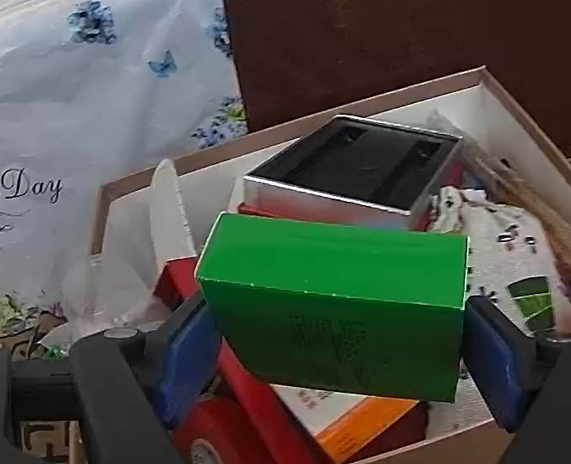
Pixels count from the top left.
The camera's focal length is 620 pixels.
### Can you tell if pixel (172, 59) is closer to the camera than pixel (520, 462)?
no

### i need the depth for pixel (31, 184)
That's 46.6 centimetres.

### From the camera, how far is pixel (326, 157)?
37.3 centimetres from the camera.

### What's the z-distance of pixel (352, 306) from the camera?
I'd estimate 11.7 centimetres.

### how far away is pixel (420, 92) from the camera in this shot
I'd say 43.8 centimetres.

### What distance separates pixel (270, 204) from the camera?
About 33.9 centimetres.

